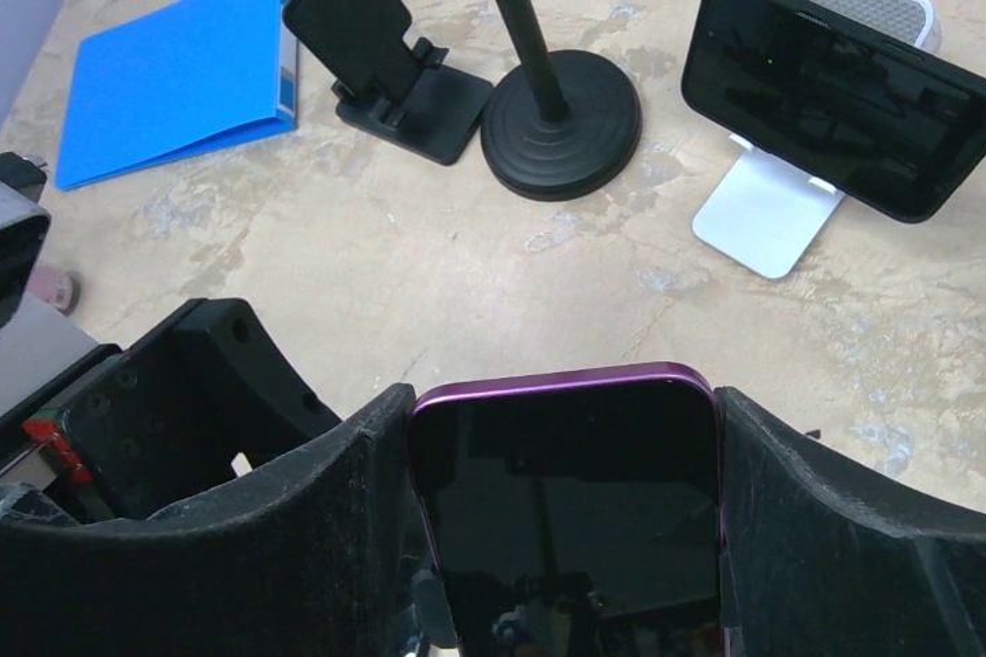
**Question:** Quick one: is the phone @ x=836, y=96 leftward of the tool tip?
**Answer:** no

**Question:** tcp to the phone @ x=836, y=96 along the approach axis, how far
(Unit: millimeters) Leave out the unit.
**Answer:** 185

